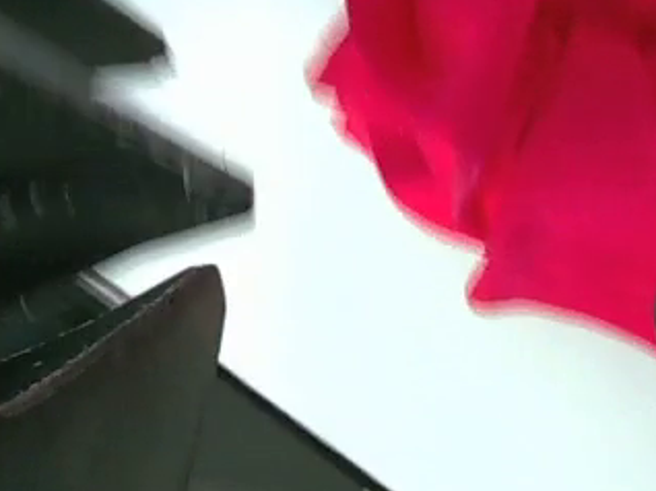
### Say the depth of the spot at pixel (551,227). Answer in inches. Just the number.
10.2

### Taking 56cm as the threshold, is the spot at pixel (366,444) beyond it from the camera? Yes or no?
No

